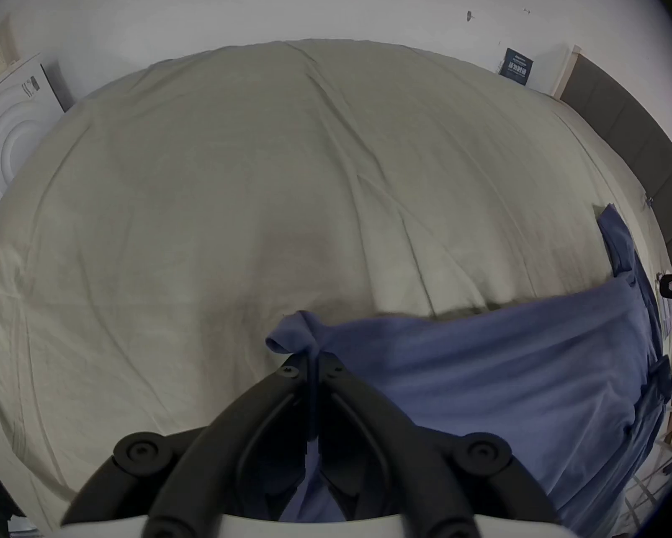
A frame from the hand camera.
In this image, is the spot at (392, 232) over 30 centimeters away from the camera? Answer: no
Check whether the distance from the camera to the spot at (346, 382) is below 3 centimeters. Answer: no
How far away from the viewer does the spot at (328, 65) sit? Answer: 31.7 centimeters
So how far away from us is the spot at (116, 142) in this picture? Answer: 20.1 centimeters
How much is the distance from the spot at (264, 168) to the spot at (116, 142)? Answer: 25.6 centimeters
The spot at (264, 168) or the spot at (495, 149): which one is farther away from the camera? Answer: the spot at (495, 149)
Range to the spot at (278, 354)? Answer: 12.7 centimeters
